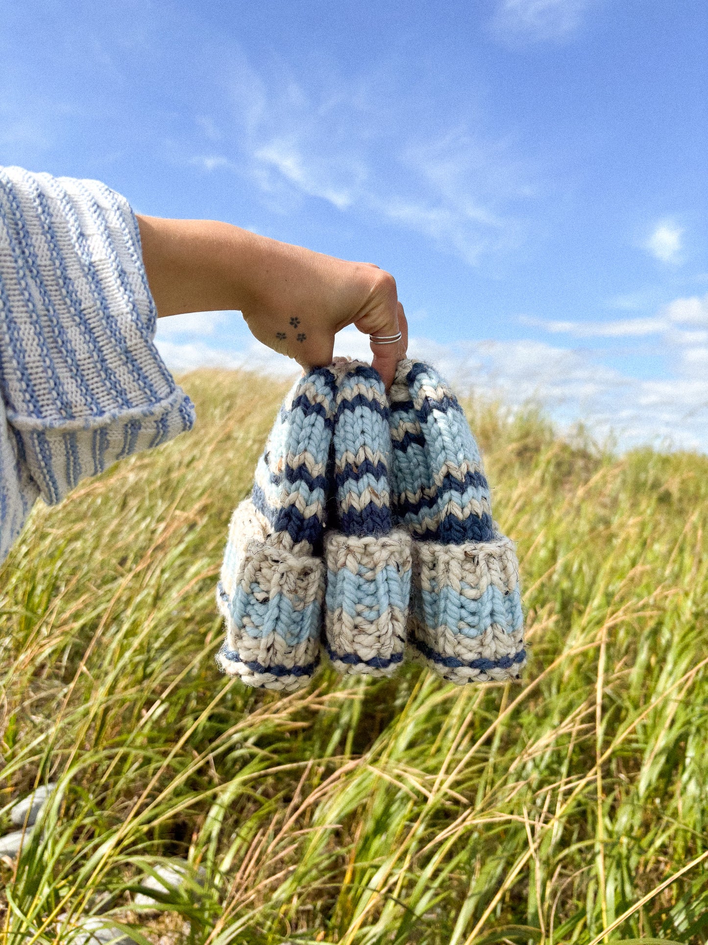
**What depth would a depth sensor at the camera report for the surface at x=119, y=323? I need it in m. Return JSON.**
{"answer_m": 0.483}

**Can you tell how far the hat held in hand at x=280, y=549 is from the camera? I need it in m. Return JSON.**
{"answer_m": 0.492}

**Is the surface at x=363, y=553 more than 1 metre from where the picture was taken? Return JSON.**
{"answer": false}

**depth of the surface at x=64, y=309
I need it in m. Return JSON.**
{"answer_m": 0.472}

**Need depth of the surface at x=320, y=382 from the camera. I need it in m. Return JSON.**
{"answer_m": 0.512}

